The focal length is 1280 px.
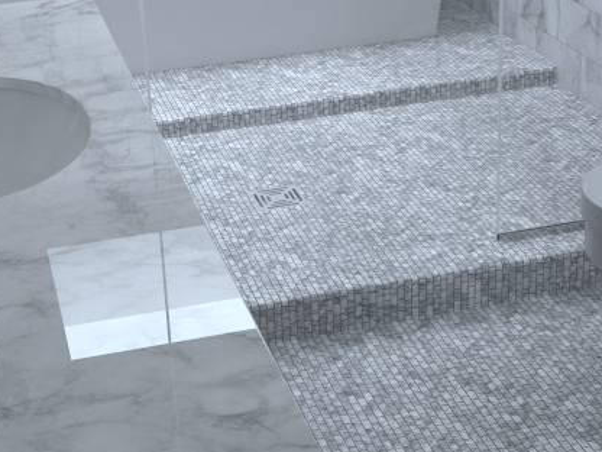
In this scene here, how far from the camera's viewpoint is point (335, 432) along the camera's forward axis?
2.69m

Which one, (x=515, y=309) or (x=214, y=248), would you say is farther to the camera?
(x=515, y=309)

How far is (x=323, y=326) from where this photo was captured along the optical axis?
3.02 metres

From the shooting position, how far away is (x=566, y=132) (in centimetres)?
564

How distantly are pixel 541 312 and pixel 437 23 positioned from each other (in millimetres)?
3283

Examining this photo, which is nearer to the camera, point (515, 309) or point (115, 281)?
point (115, 281)

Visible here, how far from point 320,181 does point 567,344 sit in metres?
2.18

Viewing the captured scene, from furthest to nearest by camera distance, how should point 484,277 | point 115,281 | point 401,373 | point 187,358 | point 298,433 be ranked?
point 484,277 → point 401,373 → point 115,281 → point 187,358 → point 298,433

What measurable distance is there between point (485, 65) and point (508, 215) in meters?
0.97

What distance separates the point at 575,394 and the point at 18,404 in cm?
177

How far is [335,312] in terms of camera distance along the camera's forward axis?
9.88ft

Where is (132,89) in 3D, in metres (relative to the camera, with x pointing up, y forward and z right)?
(0.22, 2.03, -0.27)

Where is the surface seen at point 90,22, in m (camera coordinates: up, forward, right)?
(0.38, 2.37, -0.39)

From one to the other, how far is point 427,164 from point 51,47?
123 inches

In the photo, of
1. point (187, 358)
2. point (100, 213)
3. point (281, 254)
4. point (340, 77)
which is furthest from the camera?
point (340, 77)

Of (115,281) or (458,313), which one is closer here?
(115,281)

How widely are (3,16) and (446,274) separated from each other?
1.23 meters

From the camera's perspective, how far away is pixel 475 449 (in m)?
2.62

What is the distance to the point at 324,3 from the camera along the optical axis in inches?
227

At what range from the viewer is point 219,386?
1.26m

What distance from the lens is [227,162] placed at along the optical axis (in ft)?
16.8

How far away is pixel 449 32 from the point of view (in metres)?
6.08

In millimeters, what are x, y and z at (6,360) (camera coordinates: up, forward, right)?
(-136, 1312, -300)
